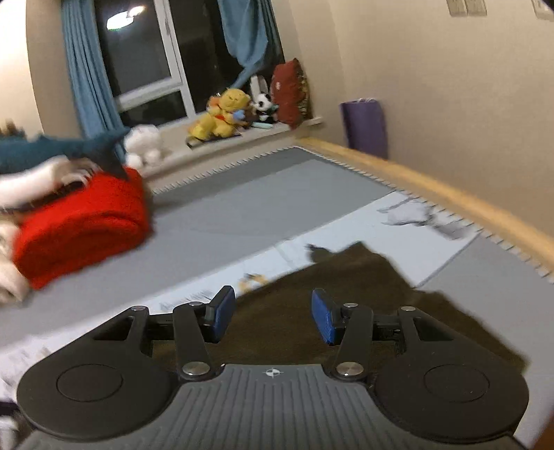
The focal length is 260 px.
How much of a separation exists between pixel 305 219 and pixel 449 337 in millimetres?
679

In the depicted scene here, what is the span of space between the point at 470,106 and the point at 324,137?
88.2 cm

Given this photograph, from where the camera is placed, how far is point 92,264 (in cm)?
76.1

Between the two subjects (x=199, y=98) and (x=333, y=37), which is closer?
(x=333, y=37)

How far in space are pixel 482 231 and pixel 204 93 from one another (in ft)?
6.854

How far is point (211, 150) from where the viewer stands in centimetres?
129.7

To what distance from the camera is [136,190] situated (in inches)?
37.27

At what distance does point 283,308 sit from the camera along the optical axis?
47.0 cm

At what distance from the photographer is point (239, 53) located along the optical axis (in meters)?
1.534

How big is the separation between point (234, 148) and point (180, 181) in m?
0.334

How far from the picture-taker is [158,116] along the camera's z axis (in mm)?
1839

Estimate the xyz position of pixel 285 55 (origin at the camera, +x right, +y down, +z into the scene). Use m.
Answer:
(0.055, -1.054, 1.381)

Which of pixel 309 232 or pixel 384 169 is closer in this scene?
pixel 309 232

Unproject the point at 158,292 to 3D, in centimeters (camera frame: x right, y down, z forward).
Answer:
(-29.4, 16.8, 58.8)

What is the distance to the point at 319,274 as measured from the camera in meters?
0.527

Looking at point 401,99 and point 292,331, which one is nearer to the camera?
point 292,331

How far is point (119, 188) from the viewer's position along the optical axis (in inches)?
33.08
